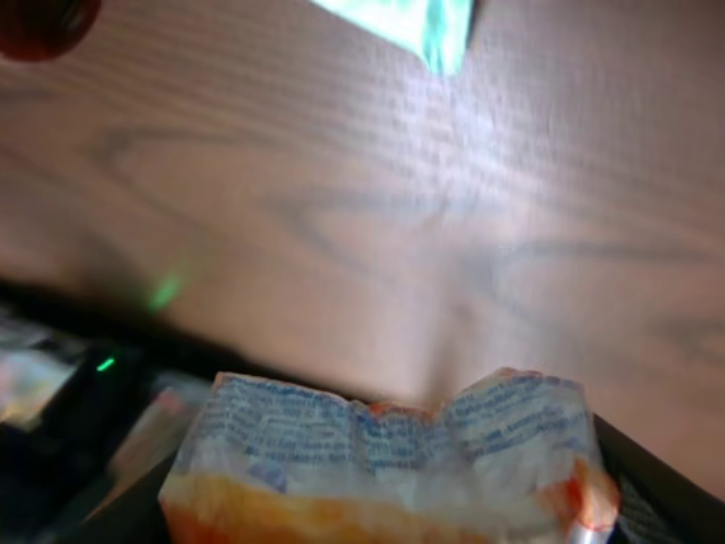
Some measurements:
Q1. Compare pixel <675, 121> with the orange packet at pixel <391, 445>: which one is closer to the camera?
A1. orange packet at pixel <391, 445>

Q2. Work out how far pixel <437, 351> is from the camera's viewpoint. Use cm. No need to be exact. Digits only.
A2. 29

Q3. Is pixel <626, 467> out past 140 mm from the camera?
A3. no

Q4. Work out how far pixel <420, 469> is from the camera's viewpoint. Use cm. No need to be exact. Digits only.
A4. 7

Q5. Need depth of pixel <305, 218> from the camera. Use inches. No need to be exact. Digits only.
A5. 10

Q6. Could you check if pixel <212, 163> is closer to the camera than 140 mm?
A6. no

